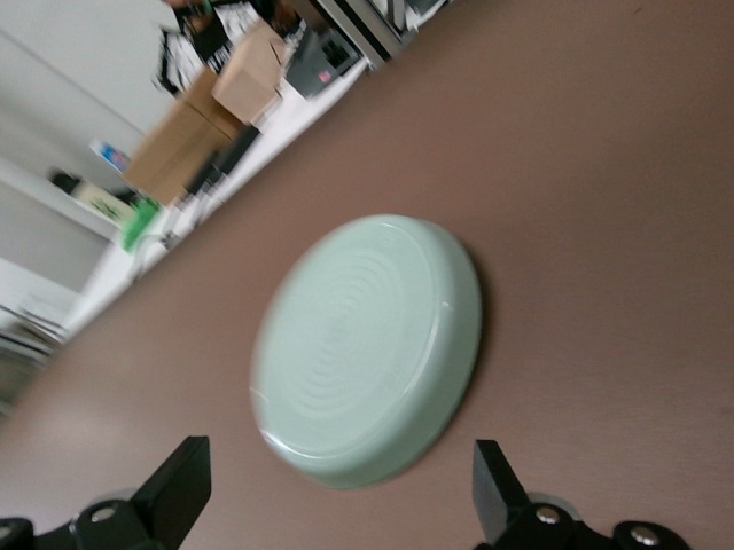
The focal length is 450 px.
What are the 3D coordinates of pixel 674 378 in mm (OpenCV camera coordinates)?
(118, 38, 170)

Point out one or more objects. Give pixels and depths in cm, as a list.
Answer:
- green plate (367,350): 25.4 cm

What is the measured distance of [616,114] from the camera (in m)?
0.258

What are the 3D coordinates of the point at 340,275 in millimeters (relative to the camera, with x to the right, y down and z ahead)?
(-21, -3, 305)

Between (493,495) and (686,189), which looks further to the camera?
(686,189)

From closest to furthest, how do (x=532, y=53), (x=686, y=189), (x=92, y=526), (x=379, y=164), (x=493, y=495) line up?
(x=92, y=526) < (x=493, y=495) < (x=686, y=189) < (x=532, y=53) < (x=379, y=164)

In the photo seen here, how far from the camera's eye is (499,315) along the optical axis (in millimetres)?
243

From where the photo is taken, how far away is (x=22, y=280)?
2458 mm

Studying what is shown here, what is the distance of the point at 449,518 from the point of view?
0.665 feet

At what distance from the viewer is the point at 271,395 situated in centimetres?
29.4

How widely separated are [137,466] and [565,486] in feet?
1.431

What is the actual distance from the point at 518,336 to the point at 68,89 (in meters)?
2.968

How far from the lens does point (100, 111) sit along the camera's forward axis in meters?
2.488

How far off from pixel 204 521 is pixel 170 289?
45.2cm

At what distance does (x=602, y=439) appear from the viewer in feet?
0.579

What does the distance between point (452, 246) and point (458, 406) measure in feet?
0.301

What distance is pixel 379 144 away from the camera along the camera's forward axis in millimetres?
454

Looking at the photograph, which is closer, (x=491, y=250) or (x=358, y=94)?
(x=491, y=250)
